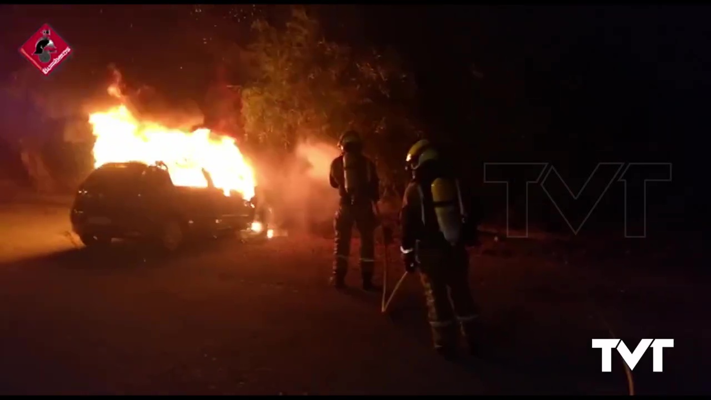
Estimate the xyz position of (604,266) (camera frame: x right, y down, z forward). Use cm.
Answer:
(407, 109, 1161)

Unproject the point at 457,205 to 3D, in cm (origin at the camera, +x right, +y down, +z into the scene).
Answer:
(98, 5, 681)

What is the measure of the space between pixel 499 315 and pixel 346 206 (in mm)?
2496

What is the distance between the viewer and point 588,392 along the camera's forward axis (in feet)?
19.6

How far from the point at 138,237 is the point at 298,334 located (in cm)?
564

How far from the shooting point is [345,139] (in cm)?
941

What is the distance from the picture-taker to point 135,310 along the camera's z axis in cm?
827

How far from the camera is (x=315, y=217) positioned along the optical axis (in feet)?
49.3

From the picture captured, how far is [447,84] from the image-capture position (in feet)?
44.8

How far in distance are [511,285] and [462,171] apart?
14.9 ft

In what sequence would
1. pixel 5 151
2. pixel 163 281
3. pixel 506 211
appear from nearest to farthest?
1. pixel 163 281
2. pixel 506 211
3. pixel 5 151

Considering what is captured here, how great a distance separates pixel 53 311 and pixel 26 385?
250cm

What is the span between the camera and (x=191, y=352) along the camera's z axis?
6742 mm

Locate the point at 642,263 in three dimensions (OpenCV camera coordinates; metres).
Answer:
(4.77, 1.05, 11.80)

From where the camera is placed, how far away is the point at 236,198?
14672 millimetres

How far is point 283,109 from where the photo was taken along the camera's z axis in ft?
47.7

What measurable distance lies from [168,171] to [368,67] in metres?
4.18

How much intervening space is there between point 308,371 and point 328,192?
29.1 feet

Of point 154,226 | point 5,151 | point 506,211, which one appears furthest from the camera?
point 5,151

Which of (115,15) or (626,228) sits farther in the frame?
(115,15)

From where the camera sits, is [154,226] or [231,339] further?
[154,226]

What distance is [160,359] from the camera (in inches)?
257
